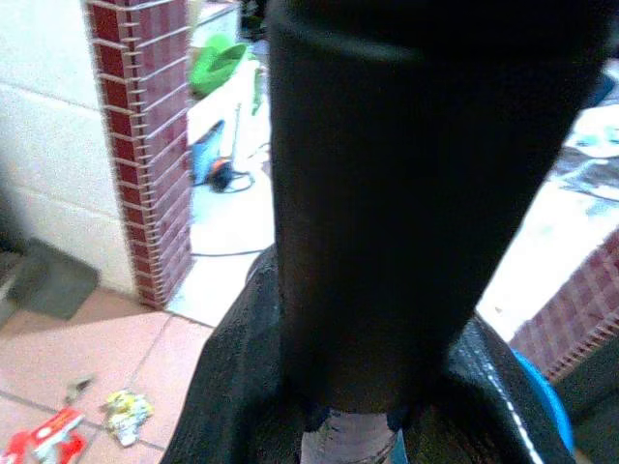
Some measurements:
Q1. By how much does the camera's distance to the point at (107,267) exceed its distance to the point at (138,433) in centimeters? Reply in plain English.
A1. The front-to-back separation from the point at (138,433) back to the point at (107,267) is 15.6 cm.

Q2. By how much does the camera's distance to the point at (77,333) exceed its distance to the point at (581,340) in centimeters? Reply in plain English.
A2. The front-to-back separation from the point at (581,340) back to the point at (77,333) is 13.0 cm.

Q3. What's the z-distance of the point at (167,83) from the camera in centimeters? Reply in plain English.
A3. In this image, the depth of the point at (167,83) is roughly 68.1 cm.

Q4. what depth is the point at (54,446) at
Give it in centimeters. Reply in plain English.
A4. The picture puts the point at (54,446) at a depth of 73.6 cm.

Q5. how far away is the point at (112,186) from the camera in this shot
Give it in centimeters. Reply in plain English.
A5. Relative to the camera, the point at (112,186) sits at a depth of 74.2 cm.

